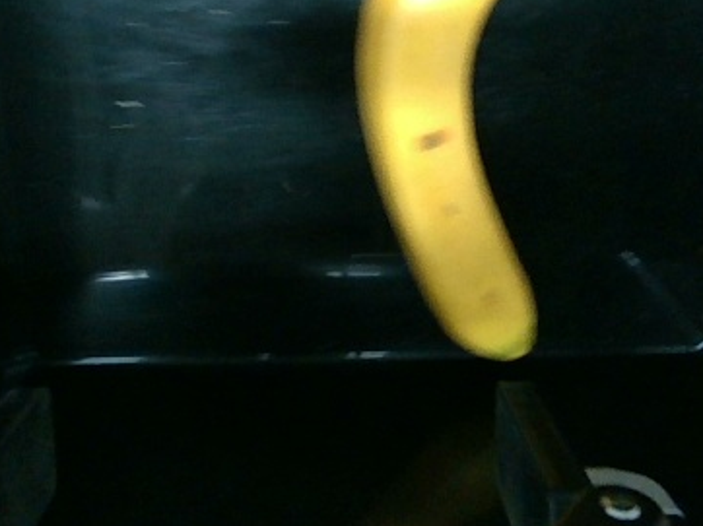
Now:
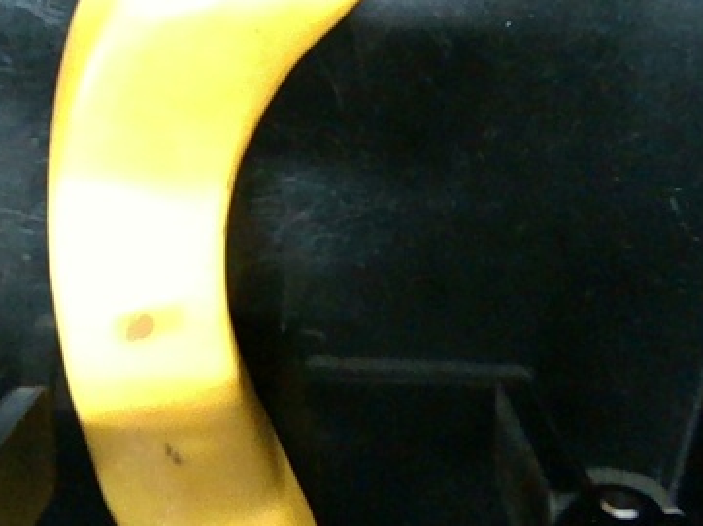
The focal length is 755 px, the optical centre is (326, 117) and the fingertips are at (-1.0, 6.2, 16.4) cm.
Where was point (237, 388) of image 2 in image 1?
[478, 174]
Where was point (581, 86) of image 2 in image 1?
out of view
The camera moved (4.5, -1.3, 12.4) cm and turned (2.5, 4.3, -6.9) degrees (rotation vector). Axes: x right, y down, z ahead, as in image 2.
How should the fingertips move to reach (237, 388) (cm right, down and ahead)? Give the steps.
Same point in image 1: (478, 174)
Lens distortion: small
With the camera's turn undone = (478, 174) rotated by (-2.5, -4.3, 6.9) degrees = (411, 221)
Shift in x = 411 - 237 = 174 px
Pixels from centre = 411 - 326 = 85 px
Depth = (focal length × move right - pixels from centre × move ahead) / shift = (755 × 4.5 - 85 × 12.4) / 174 = (3397.5 - 1054) / 174 = 2343.5 / 174 = 13.5 cm
Right of the camera = (x - centre x) × depth / focal length = (237 - 326) × 13.5 / 755 = -1.6 cm
Down from the camera = (y - centre y) × depth / focal length = (388 - 117) × 13.5 / 755 = 4.8 cm
Offset = (right, down, depth) - fingertips = (-1.6, 4.8, 13.5) - (-1.0, 6.2, 16.4) = (-0.6, -1.4, -2.9) cm
If I closed now, would that point be between the fingertips? maybe
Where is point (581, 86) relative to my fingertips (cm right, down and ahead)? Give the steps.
Same point in image 1: out of view, so can't triangulate
Estimated depth ≈ 16.2 cm
Right of the camera = (x - centre x) × depth / focal length = (581 - 326) × 16.2 / 755 = 5.5 cm
Down from the camera = (y - centre y) × depth / focal length = (86 - 117) × 16.2 / 755 = -0.7 cm
Offset = (right, down, depth) - fingertips = (5.5, -0.7, 16.2) - (-1.0, 6.2, 16.4) = (6.5, -6.9, -0.2) cm
If I closed now, would that point be between the fingertips? no
